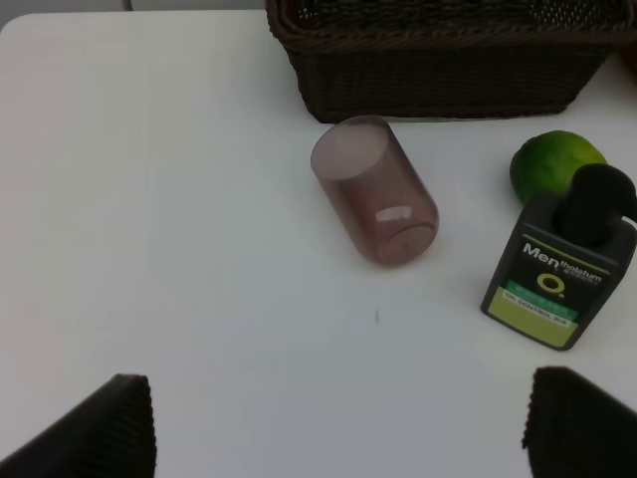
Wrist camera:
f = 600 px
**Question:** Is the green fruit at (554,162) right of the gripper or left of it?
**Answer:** Confirmed: right.

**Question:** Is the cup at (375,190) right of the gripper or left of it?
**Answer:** The answer is right.

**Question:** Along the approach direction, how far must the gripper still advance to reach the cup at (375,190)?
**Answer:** Approximately 28.8 centimetres.

